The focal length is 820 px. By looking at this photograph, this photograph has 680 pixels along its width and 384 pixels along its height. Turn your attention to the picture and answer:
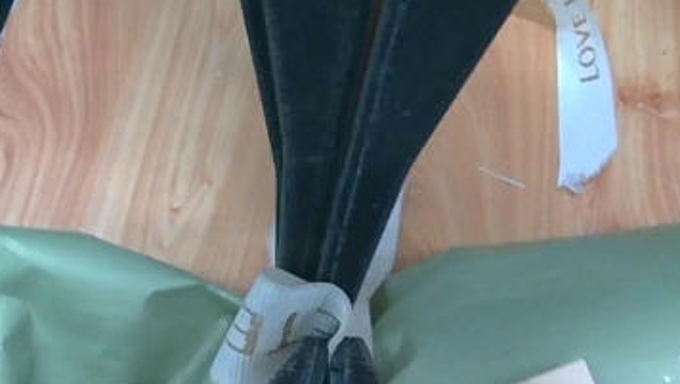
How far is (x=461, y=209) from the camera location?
0.35m

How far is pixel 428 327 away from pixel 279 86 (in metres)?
0.13

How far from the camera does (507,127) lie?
1.218 ft

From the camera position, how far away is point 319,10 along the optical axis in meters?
0.11

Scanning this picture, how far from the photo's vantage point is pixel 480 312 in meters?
0.23

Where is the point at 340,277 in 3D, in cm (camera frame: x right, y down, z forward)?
(0.0, 1.5, 14.0)

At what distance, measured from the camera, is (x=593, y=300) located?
0.23 metres

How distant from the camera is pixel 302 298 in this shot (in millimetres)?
141

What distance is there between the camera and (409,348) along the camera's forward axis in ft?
0.74

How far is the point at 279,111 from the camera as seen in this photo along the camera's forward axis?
12.5 cm

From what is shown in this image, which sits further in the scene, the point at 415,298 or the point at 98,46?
the point at 98,46

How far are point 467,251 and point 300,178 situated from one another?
0.15m

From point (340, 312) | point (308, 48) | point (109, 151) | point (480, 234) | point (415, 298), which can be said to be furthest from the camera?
point (480, 234)

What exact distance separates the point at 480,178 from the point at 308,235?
23.0cm

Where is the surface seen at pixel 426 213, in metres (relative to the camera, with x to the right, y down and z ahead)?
(0.036, 0.009, 0.342)

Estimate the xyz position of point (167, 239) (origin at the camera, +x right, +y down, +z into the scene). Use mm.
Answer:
(-64, 18, 309)

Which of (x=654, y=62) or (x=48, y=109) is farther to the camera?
(x=654, y=62)

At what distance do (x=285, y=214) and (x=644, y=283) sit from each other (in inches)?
5.54

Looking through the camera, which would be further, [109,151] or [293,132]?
[109,151]

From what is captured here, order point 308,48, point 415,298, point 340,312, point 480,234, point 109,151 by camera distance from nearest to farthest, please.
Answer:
point 308,48, point 340,312, point 415,298, point 109,151, point 480,234

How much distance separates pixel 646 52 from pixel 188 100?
0.756 feet

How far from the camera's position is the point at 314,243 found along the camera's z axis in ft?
0.45

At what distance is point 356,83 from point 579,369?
11.5cm
